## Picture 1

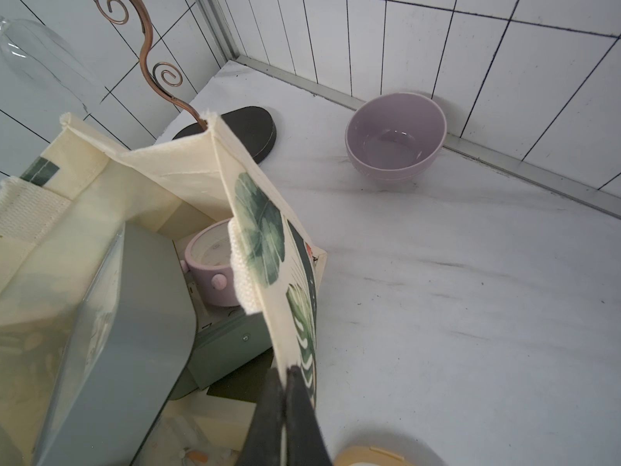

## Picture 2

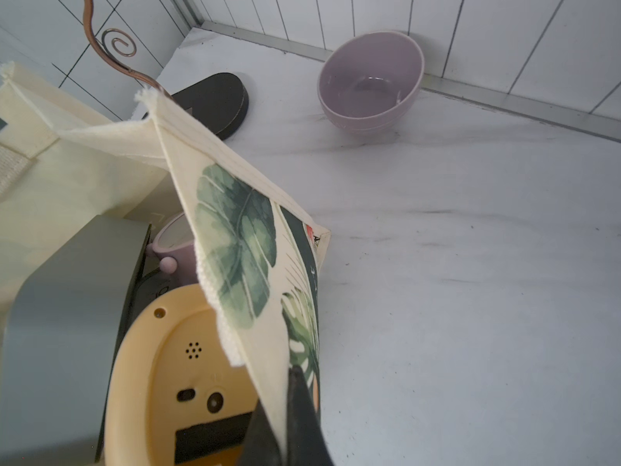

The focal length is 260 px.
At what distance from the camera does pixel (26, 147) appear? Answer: 14.1 centimeters
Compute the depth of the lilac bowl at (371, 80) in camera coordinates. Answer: 34.8 centimeters
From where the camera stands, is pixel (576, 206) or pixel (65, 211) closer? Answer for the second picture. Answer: Pixel (65, 211)
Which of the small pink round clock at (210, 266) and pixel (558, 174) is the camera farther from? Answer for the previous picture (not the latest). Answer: Pixel (558, 174)
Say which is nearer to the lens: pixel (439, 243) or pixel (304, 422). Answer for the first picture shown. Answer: Pixel (304, 422)
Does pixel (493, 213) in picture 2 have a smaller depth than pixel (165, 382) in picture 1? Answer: No
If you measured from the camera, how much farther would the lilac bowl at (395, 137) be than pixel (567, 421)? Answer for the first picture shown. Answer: 12.5 centimeters
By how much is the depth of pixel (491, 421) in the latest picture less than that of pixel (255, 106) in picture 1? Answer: 23.2 centimeters
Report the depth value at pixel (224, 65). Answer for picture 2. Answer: 46.5 centimeters
